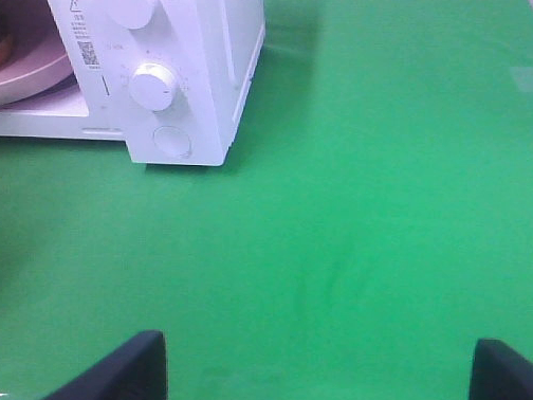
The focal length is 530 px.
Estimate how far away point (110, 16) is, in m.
0.397
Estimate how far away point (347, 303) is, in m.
0.430
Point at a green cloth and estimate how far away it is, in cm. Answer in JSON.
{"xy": [406, 207], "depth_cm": 50.4}
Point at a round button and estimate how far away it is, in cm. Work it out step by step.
Location: (152, 86)
Edges: (143, 107), (163, 66)
Apparent size = √((163 − 143)² + (107 − 66)²) = 46 px
Real size ≈ 3.9 cm
Depth = focal length × real size / apparent size = 530 × 3.9 / 46 = 44.9 cm
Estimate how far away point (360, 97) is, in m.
0.632
